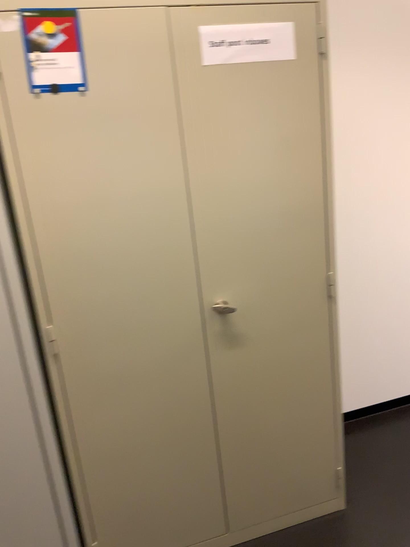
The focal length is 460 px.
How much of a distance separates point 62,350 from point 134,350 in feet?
0.73

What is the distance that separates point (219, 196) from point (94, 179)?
1.27 feet

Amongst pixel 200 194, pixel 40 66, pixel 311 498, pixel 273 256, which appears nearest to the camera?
pixel 40 66

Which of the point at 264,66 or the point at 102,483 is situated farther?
the point at 102,483

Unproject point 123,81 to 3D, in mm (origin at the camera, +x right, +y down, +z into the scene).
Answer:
(-226, -525, 1288)

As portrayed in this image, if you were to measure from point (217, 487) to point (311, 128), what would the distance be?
1.30 metres

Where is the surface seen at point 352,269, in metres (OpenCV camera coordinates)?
(0.73, 0.01, 2.24)

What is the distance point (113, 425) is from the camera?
150 cm

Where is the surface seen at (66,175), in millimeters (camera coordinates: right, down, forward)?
(-391, -262, 1296)

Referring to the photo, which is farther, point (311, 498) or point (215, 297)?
point (311, 498)

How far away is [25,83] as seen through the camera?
122cm

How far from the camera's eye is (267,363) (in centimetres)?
162

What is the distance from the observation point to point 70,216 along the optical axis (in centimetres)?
132

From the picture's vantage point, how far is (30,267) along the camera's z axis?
1312 mm

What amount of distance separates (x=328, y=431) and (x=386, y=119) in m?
1.40

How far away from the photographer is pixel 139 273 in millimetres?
1418

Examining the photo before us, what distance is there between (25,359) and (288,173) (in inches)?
39.4

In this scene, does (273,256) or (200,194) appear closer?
(200,194)

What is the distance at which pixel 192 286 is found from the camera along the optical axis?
58.1 inches

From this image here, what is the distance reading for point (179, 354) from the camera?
1.51 m

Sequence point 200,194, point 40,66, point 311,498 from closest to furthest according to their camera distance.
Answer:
point 40,66 → point 200,194 → point 311,498

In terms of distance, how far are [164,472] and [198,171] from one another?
1034 mm

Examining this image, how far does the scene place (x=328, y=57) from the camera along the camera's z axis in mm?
1960
